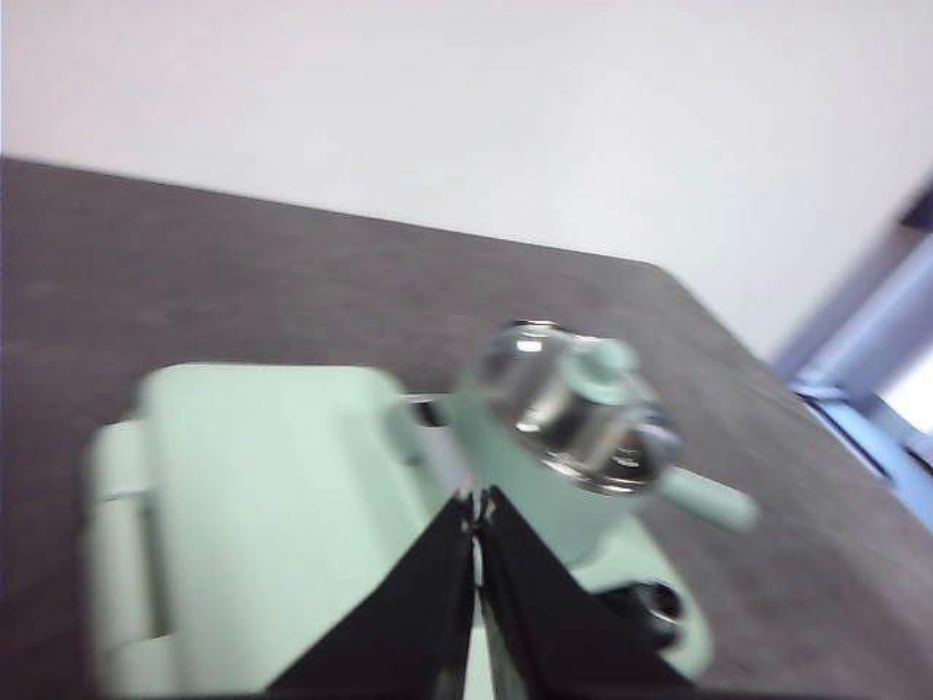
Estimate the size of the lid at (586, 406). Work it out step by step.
Actual span ≈ 14.7 cm
Endpoints: (507, 327), (657, 477)
Span in pixels = √((657 − 507)² + (477 − 327)²) = 212 px
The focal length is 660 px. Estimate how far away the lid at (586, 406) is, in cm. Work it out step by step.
Distance = focal length × actual span ÷ span in pixels = 660 × 14.7 ÷ 212 = 45.8 cm
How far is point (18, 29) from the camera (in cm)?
55.8
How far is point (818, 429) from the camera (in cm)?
94.6
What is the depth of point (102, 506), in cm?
32.8
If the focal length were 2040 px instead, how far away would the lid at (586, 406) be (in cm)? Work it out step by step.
Distance = focal length × actual span ÷ span in pixels = 2040 × 14.7 ÷ 212 = 141.5 cm
